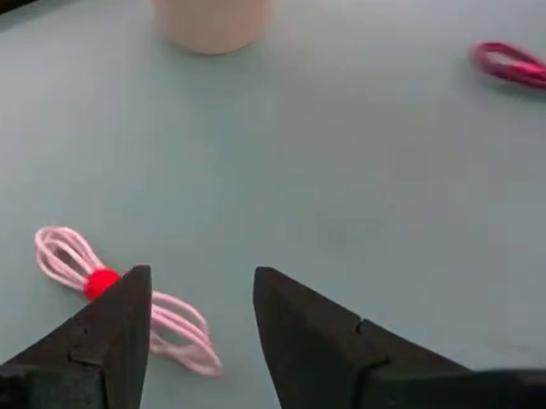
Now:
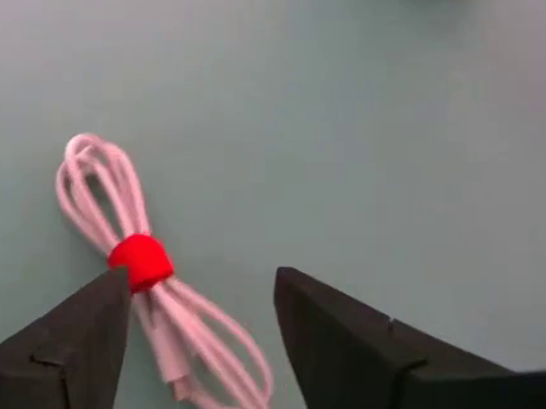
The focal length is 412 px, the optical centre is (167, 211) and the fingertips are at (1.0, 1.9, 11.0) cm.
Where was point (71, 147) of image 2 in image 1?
[38, 237]
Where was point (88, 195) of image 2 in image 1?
[60, 261]
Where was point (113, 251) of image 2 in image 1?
[85, 286]
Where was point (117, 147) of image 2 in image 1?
[67, 228]
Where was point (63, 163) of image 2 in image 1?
[38, 249]
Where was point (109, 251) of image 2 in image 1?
[83, 286]
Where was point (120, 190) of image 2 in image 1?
[80, 253]
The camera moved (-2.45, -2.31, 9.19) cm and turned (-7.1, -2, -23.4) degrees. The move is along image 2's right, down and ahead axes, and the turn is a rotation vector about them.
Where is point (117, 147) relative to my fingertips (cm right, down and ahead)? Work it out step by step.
In image 1: (67, 228)
Lens distortion: small, but the shift is too small to rely on once the turn is undone
Depth by eye ≈ 16.2 cm
Right of the camera = (x - centre x) × depth / focal length = (117 - 167) × 16.2 / 412 = -2.0 cm
Down from the camera = (y - centre y) × depth / focal length = (147 - 211) × 16.2 / 412 = -2.5 cm
From the fingertips = (right, down, depth) - fingertips = (-2.0, -2.5, 16.2) - (1.0, 1.9, 11.0) = (-3.0, -4.4, 5.2) cm
Would the fingertips close on that exact spot? no
